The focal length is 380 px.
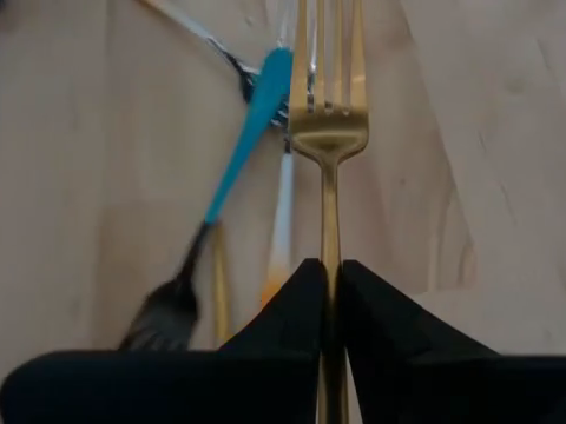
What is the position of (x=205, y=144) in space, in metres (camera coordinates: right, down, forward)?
(-0.040, -0.035, 0.199)

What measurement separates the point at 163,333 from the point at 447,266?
0.140m

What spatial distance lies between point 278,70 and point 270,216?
0.262ft

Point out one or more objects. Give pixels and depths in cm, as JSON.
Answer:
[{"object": "gold fork", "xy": [328, 112], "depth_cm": 12.0}]

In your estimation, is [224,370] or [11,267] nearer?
[224,370]

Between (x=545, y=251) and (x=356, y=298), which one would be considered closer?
(x=356, y=298)

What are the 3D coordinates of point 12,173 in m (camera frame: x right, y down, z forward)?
(-0.126, -0.018, 0.184)

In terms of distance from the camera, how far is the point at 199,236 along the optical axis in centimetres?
18.2

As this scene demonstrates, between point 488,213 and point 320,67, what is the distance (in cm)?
13.6

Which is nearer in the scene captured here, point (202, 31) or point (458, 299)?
point (458, 299)

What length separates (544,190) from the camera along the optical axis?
21.3 cm

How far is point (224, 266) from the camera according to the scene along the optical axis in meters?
0.179

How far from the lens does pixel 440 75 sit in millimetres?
233

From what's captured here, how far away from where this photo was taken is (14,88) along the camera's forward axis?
0.199 meters

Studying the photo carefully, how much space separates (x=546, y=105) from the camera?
0.235m

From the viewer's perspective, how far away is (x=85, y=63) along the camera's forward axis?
0.208 m

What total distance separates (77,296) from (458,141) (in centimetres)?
21.2

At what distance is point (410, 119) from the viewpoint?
0.718ft
